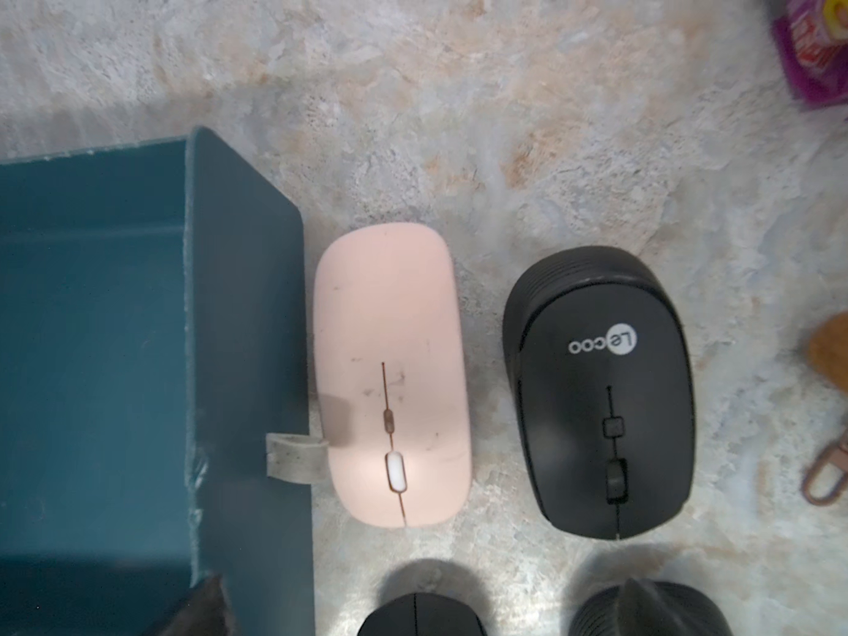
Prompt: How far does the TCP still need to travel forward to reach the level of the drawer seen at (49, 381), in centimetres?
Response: 11cm.

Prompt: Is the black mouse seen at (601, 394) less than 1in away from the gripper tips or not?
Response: No.

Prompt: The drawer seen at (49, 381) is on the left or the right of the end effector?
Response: Left.

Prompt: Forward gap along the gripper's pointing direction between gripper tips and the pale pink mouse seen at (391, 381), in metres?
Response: 0.07m.

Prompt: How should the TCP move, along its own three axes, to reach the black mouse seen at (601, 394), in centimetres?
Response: 5cm to the right, 2cm up and 6cm forward.

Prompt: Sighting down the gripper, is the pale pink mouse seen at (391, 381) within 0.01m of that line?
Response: No.

